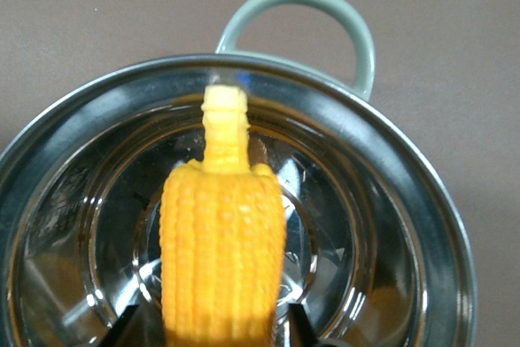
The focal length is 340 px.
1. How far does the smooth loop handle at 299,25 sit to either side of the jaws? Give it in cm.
I'd say 5.8 centimetres to the right.
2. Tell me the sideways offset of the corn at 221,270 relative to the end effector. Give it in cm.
I'd say 0.3 centimetres to the right.
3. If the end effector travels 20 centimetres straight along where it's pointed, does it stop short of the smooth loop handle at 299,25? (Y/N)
N
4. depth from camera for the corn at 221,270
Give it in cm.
Estimated at 14.7 centimetres.
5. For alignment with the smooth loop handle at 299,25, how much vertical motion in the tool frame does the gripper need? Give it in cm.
Nudge it 17.3 centimetres up.
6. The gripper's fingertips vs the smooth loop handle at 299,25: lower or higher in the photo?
The gripper's fingertips are lower in the photo.
